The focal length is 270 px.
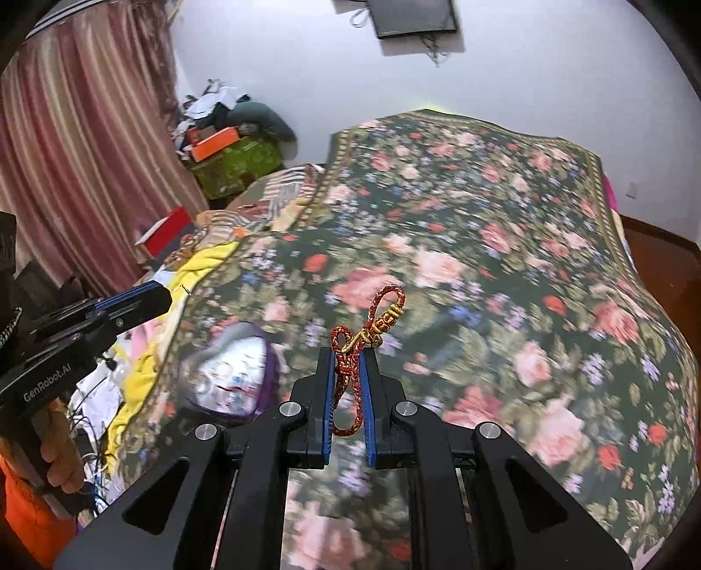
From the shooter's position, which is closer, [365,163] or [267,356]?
[267,356]

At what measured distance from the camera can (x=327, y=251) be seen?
0.319 m

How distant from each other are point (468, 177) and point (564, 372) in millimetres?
464

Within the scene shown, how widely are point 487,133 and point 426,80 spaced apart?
799mm

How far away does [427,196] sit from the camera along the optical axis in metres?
0.492

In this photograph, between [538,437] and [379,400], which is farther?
[538,437]

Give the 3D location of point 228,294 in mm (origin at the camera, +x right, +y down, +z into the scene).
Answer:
(-147, 5, 334)

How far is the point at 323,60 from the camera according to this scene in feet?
3.602

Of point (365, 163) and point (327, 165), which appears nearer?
point (365, 163)

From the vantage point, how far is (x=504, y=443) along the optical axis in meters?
0.057

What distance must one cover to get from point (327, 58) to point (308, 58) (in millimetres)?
121

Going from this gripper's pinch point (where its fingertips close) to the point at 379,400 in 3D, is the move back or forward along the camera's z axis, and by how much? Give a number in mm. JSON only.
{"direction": "back", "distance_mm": 47}

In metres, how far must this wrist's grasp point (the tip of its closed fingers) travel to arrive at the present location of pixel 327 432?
0.057

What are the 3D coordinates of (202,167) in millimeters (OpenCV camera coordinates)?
(-872, -771, 1413)

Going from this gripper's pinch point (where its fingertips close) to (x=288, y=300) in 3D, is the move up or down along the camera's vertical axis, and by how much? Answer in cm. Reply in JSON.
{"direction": "up", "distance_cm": 2.5}

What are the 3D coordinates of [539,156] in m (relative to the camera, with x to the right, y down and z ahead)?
(0.484, -0.326, 0.466)

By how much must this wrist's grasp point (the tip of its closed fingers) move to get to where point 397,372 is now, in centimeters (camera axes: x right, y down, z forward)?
(4.5, 3.1, 8.4)

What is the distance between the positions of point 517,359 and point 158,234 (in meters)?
1.288

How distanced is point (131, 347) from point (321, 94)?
154.7 cm

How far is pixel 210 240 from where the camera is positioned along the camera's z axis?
2.705 ft

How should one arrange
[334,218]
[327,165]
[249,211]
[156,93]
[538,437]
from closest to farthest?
[538,437]
[334,218]
[327,165]
[249,211]
[156,93]

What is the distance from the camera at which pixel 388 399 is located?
0.086 metres

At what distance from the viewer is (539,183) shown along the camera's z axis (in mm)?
455

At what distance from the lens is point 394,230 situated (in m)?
0.318

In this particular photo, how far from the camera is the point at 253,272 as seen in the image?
0.353 m

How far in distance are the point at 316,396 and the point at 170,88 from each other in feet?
7.809

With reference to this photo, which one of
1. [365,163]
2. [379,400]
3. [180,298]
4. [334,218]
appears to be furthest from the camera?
[365,163]
